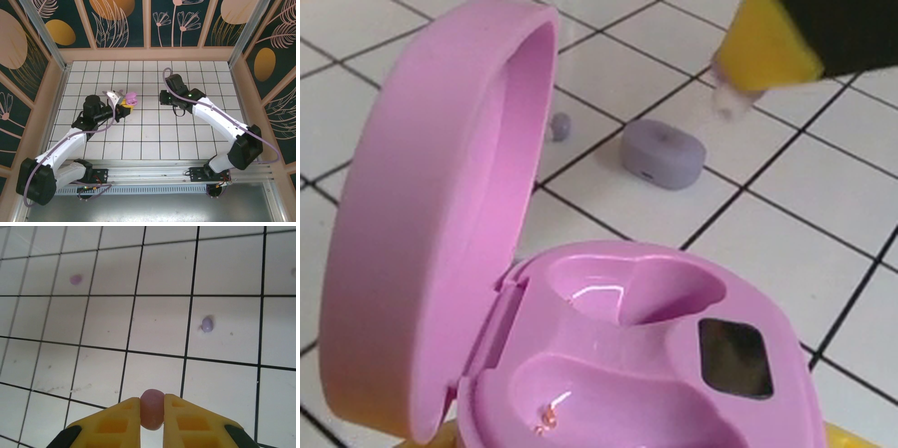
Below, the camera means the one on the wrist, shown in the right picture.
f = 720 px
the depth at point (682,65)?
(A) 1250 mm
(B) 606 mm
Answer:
B
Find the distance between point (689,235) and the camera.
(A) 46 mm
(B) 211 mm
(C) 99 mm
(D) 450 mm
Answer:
D
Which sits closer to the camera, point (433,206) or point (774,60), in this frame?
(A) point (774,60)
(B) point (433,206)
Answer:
B
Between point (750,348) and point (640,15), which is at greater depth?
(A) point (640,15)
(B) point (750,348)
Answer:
A
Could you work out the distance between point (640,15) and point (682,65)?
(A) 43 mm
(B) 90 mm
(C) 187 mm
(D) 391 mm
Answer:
B
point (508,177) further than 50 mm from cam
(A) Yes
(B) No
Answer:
A
